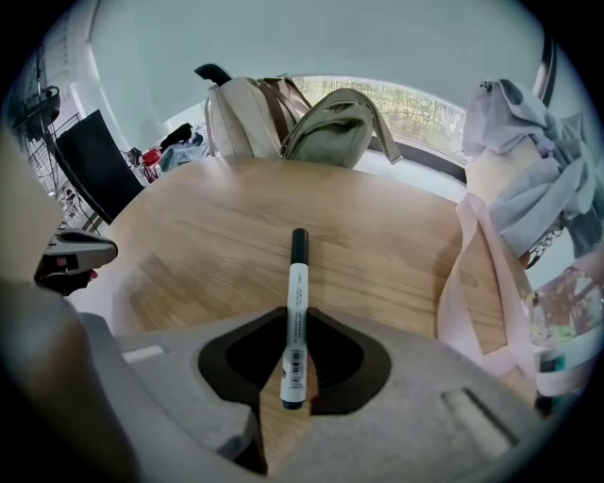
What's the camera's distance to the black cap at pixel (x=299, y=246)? 12.9 centimetres
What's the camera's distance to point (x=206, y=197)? 21.2 centimetres
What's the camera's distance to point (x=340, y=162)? 23.3 centimetres
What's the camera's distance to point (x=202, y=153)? 50.1 centimetres
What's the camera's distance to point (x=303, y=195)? 19.0 centimetres
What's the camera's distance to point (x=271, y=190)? 20.4 centimetres
